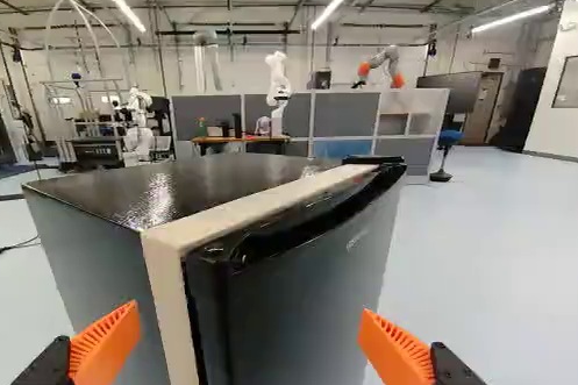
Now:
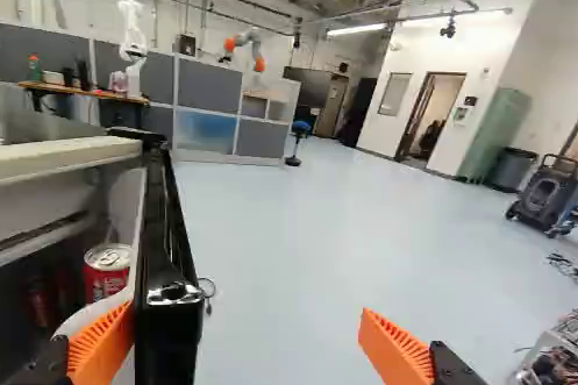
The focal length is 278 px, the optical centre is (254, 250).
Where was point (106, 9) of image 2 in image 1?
[246, 69]
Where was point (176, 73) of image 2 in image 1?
[312, 108]
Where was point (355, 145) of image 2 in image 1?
[522, 150]
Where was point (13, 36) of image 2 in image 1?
[185, 104]
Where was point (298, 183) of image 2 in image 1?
[452, 200]
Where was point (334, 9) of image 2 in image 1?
[478, 5]
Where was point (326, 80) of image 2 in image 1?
[474, 81]
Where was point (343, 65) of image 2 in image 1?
[494, 61]
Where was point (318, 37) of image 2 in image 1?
[458, 39]
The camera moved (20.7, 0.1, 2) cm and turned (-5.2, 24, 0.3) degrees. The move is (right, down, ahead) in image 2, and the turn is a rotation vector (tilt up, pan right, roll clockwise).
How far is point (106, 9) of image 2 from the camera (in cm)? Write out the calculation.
Same point in image 1: (246, 69)
Lens distortion: too large to triangulate
Estimated depth ≈ 640.9 cm
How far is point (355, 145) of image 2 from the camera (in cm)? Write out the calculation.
Same point in image 1: (522, 150)
Lens distortion: too large to triangulate
Estimated depth ≈ 869.9 cm
